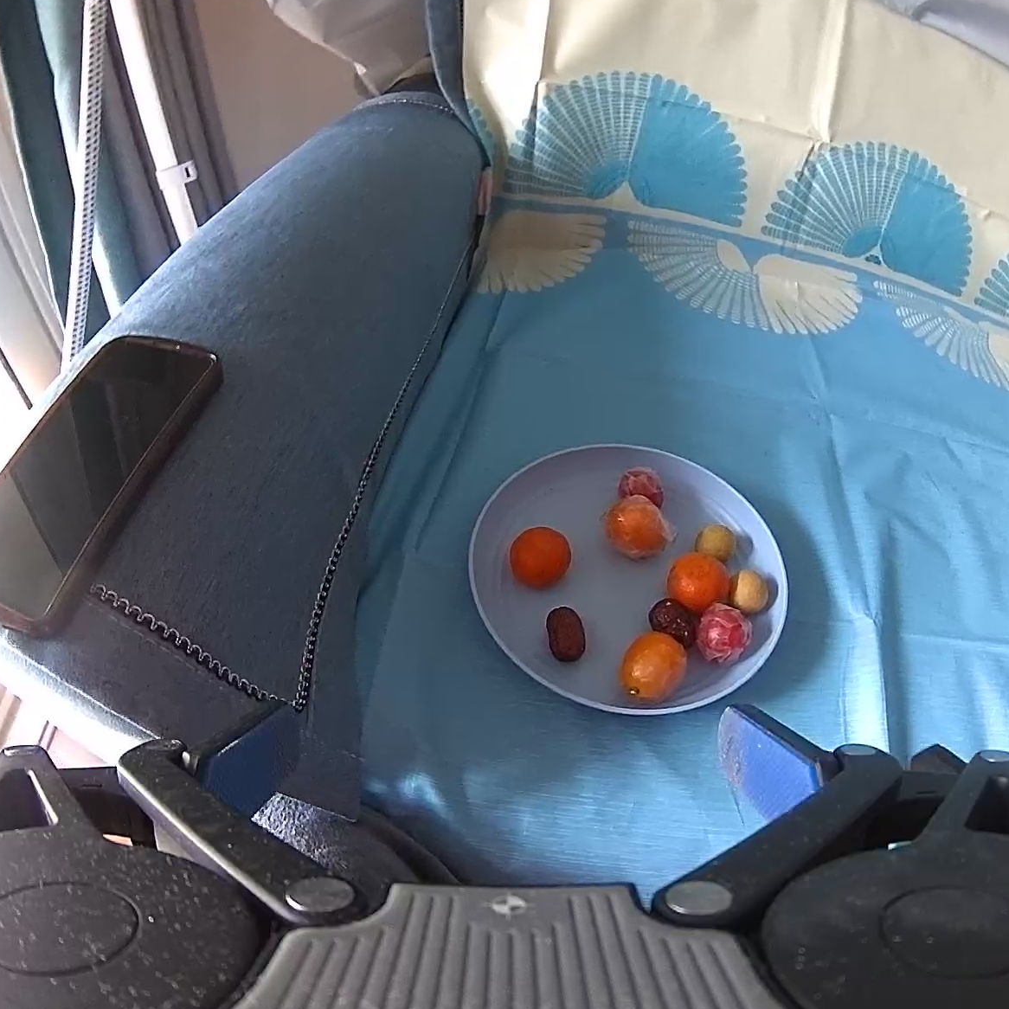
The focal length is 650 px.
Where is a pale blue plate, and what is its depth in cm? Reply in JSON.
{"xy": [511, 529], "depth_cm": 40.4}
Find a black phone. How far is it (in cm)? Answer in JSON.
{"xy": [87, 477], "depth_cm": 23.3}
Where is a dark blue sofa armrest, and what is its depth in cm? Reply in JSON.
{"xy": [291, 338], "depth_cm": 33.0}
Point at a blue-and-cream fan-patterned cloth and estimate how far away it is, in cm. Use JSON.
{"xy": [922, 459], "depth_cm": 47.1}
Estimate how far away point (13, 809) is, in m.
0.071
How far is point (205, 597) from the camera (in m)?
0.252
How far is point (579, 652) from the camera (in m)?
0.358
